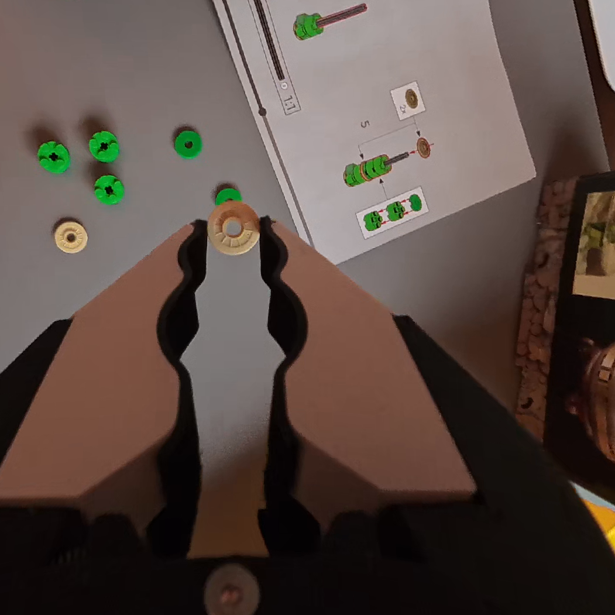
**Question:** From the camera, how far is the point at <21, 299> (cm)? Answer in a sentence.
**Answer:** Seen from the camera, the point at <21, 299> lies at a depth of 24.5cm.

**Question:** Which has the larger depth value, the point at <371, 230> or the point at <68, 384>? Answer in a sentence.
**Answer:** Comparing the point at <68, 384> and the point at <371, 230>, the more distant object is the point at <371, 230>.

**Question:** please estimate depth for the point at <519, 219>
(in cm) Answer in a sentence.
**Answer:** The range from the camera to the point at <519, 219> is 34.9cm.

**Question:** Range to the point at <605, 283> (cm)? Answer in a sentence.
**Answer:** The image puts the point at <605, 283> at a depth of 30.7cm.

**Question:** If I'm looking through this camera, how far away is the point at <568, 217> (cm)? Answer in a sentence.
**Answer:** Judging by eye, the point at <568, 217> is 33.1cm from the camera.

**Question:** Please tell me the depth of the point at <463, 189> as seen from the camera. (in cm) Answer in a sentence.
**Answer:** From the lens, the point at <463, 189> is about 33.0cm away.

